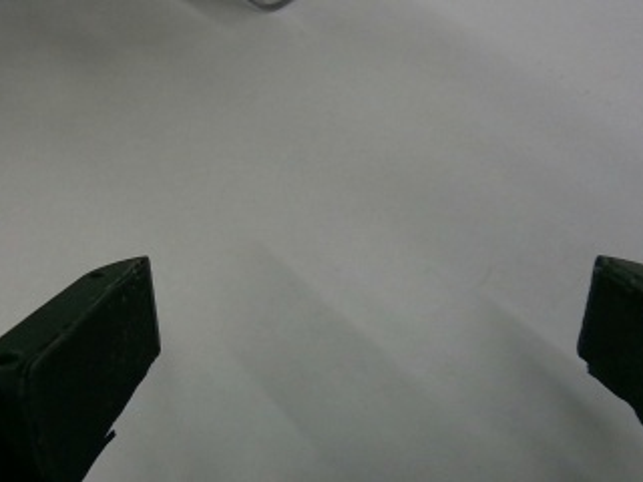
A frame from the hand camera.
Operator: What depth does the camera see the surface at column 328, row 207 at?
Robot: Around 0.140m.
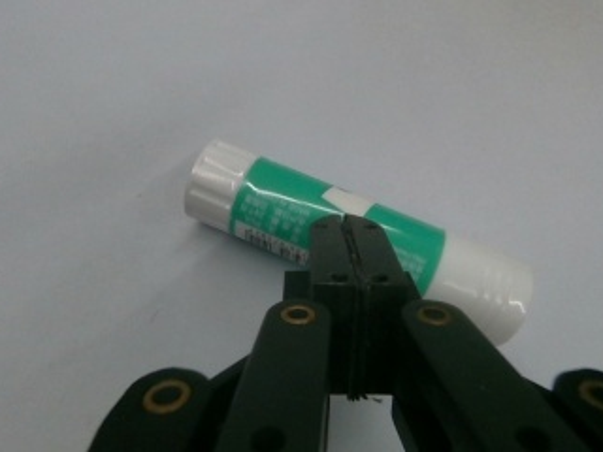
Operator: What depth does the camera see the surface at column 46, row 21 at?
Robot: Around 0.165m.
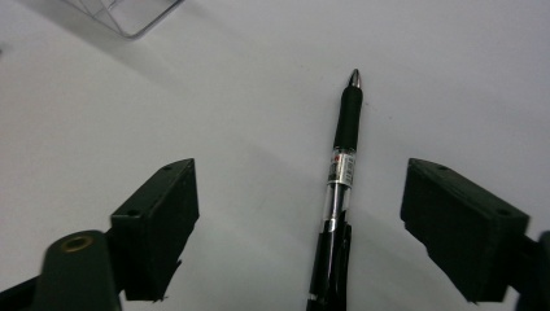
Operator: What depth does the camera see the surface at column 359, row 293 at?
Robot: Around 0.120m.
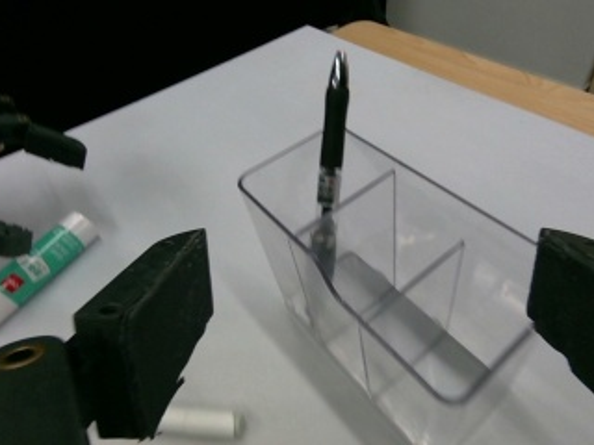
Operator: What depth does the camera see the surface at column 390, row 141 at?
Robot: Around 0.349m.
